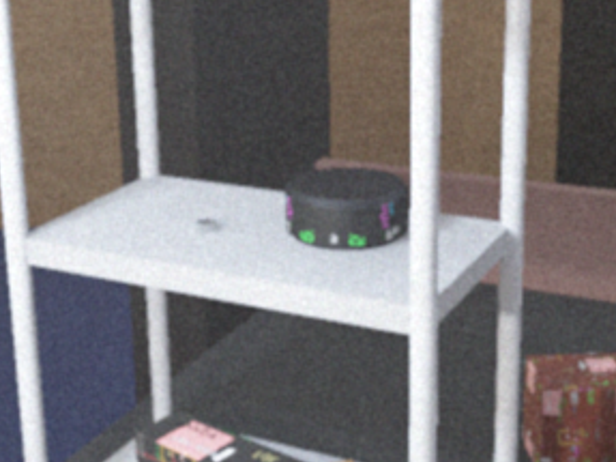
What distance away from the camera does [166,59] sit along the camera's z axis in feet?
5.94

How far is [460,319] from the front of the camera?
51.39 inches

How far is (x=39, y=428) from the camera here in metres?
0.90

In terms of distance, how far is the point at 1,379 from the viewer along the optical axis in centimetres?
277.3

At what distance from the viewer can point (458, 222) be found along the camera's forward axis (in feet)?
2.88

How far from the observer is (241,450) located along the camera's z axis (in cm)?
94.2

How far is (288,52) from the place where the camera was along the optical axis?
206.6 cm

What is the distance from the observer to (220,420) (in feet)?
3.62

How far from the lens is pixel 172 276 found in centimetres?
80.9
